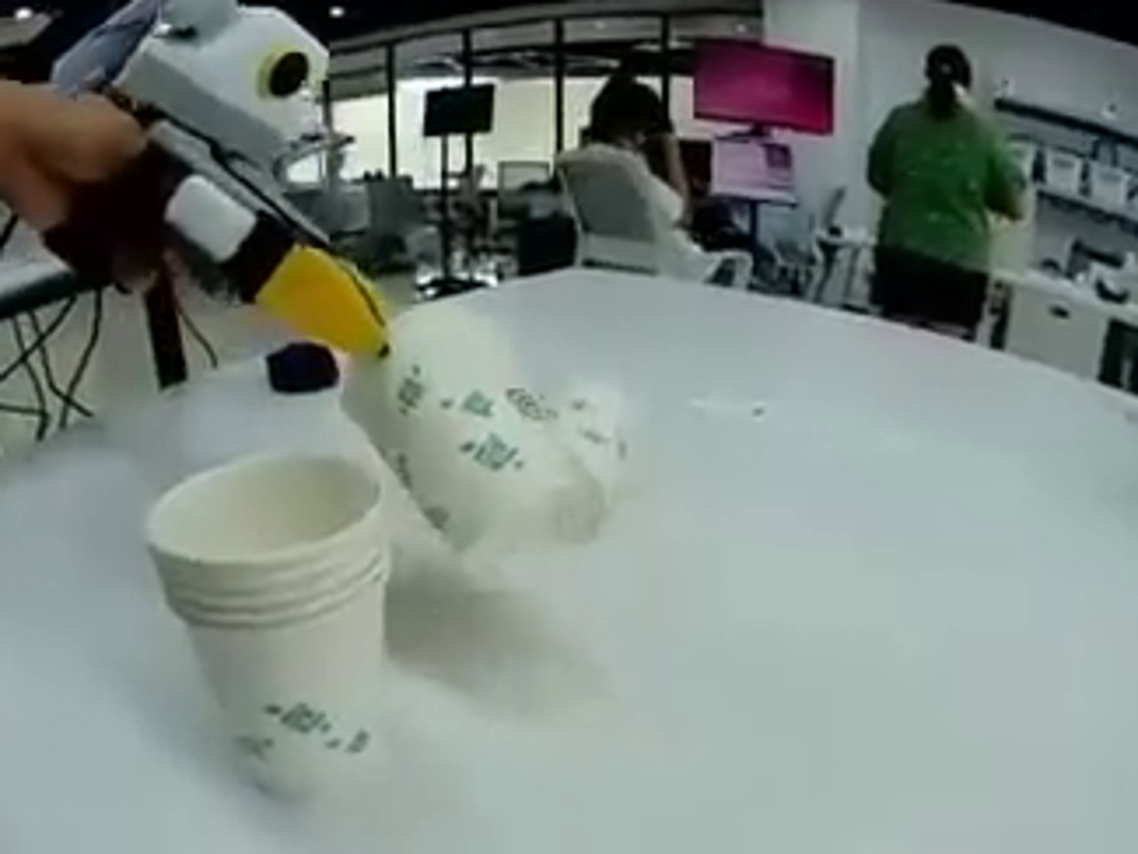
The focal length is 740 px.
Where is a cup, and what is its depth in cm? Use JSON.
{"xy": [239, 593], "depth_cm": 20.0}
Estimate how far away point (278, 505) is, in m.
0.249
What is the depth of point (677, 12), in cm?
427.7
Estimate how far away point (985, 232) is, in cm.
178.2
